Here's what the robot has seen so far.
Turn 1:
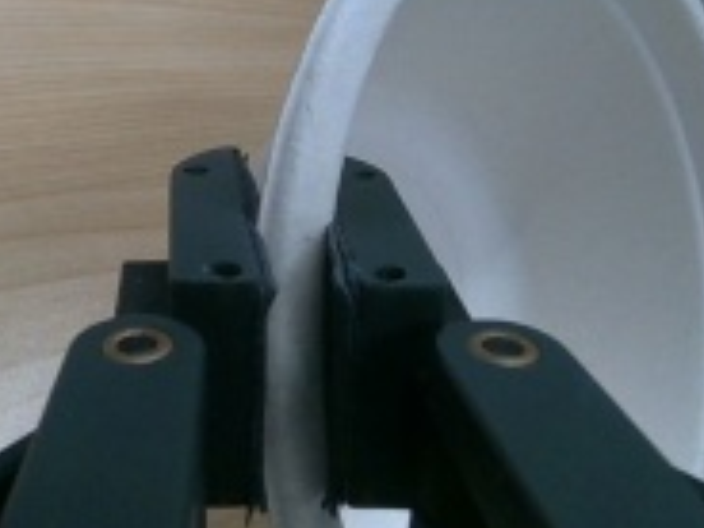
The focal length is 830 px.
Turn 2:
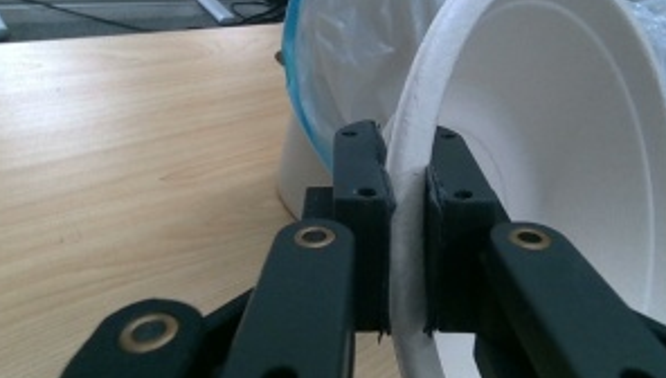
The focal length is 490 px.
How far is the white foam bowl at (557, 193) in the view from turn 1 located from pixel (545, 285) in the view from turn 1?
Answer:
Around 2.2 centimetres.
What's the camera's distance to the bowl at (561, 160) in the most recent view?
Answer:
Around 19.5 centimetres.
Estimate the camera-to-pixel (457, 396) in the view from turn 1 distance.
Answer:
Around 7.4 centimetres.
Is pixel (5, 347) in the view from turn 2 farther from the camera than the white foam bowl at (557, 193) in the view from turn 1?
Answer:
Yep.
